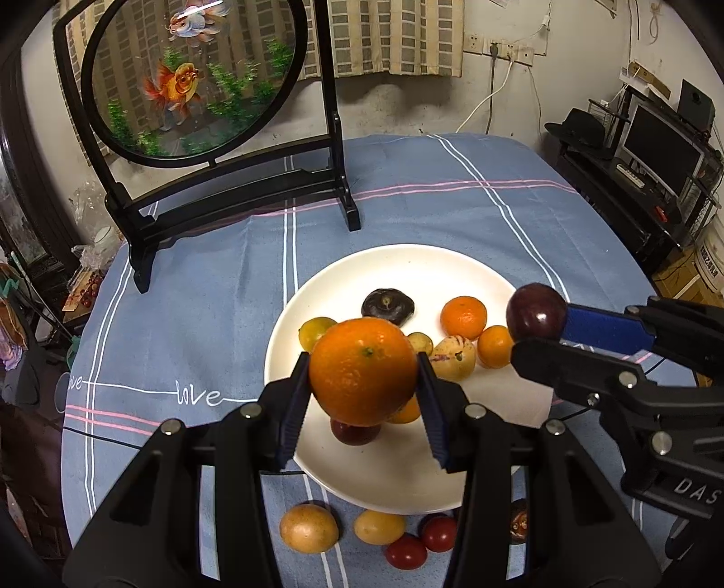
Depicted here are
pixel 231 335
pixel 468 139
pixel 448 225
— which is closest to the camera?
pixel 231 335

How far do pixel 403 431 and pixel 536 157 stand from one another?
1.989 feet

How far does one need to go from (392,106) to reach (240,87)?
2.610ft

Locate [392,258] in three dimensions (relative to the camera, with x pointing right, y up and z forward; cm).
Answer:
(3.3, 3.0, 29.4)

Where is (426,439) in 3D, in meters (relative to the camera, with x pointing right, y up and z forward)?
(0.054, -0.126, 0.201)

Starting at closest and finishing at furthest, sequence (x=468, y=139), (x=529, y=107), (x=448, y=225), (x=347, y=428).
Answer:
(x=347, y=428) → (x=448, y=225) → (x=468, y=139) → (x=529, y=107)

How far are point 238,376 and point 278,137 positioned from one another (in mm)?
935

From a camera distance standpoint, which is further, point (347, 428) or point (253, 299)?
point (253, 299)

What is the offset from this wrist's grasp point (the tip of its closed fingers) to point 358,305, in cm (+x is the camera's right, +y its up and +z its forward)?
(-0.3, 1.6, 15.0)

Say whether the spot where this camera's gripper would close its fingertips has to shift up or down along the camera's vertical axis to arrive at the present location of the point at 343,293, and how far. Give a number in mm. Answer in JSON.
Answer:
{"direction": "up", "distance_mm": 28}

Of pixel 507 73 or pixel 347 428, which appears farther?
pixel 507 73

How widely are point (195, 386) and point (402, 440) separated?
8.10 inches

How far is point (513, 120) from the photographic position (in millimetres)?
905

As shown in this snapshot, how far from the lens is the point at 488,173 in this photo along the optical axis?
0.412 m

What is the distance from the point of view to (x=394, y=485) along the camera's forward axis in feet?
0.567

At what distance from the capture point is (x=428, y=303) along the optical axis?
27.8cm

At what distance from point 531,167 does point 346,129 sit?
28.24 inches

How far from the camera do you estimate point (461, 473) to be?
17.4 centimetres

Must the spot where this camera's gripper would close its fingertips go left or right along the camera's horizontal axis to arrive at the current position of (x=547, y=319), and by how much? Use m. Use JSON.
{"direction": "right", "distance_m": 0.071}

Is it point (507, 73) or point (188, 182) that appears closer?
point (188, 182)

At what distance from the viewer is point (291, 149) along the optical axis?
1.073ft

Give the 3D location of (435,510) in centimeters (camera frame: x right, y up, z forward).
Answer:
(5.1, -15.7, 14.2)

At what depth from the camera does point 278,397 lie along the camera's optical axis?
86 millimetres

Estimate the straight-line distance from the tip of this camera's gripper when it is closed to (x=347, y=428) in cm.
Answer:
8.1

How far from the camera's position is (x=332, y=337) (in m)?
0.105

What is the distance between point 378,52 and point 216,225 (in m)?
0.751

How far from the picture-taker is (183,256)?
0.355 meters
